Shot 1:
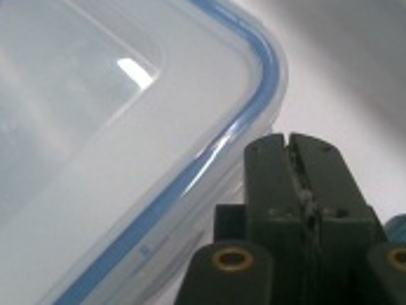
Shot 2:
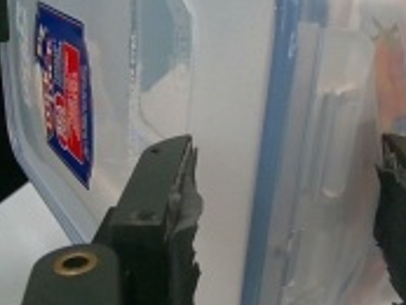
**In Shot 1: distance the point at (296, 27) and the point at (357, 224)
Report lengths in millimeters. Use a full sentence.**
The direct distance between the point at (296, 27) and the point at (357, 224) works out to 148 millimetres.

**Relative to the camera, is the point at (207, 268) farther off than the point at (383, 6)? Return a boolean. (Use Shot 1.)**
False

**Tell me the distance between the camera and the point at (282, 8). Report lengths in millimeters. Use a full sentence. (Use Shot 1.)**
The z-distance from the camera to the point at (282, 8) is 215 millimetres.

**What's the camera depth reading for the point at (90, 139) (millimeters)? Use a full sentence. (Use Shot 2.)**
Relative to the camera, the point at (90, 139) sits at a depth of 197 millimetres.

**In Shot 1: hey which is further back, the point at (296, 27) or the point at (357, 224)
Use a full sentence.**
Of the point at (296, 27) and the point at (357, 224), the more remote from the camera is the point at (296, 27).

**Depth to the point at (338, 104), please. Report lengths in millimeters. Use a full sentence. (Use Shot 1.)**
The distance from the camera to the point at (338, 104) comes out to 193 millimetres.

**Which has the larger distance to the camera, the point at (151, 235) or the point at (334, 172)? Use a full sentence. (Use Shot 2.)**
Between the point at (151, 235) and the point at (334, 172), the object deeper in the scene is the point at (334, 172).

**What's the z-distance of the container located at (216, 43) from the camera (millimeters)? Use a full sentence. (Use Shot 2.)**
The photo places the container located at (216, 43) at a depth of 98 millimetres.

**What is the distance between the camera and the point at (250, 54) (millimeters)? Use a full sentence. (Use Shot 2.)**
The estimated depth of the point at (250, 54) from the camera is 90 millimetres.

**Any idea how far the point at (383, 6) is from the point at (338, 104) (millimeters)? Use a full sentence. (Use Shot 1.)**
The estimated distance from the point at (338, 104) to the point at (383, 6) is 52 millimetres.

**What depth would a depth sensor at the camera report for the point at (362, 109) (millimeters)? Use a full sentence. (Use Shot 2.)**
From where the picture was taken, the point at (362, 109) is about 92 millimetres away.

